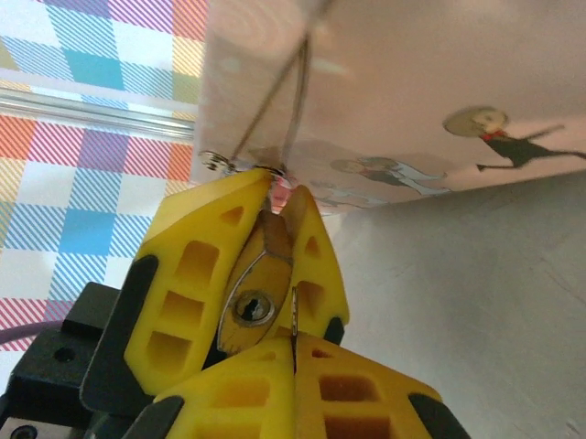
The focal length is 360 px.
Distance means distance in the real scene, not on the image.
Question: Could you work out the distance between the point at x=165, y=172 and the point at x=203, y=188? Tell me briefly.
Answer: 71.7 centimetres or so.

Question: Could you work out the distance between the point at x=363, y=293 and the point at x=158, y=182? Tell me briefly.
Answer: 63.8 centimetres or so.

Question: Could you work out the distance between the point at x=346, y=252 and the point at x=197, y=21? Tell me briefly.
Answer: 45.3 centimetres or so.

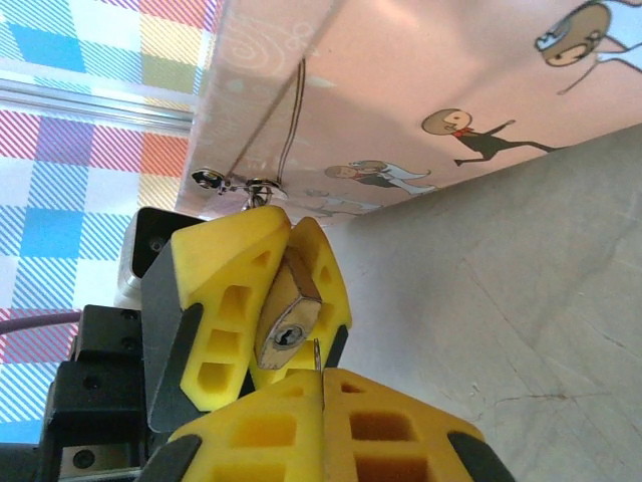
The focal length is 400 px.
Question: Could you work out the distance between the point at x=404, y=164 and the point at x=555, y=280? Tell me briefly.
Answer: 5.9 centimetres or so.

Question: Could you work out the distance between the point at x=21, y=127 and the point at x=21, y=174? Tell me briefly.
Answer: 8.9 centimetres or so.

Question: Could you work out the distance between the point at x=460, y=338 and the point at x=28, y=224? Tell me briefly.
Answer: 76.5 centimetres or so.

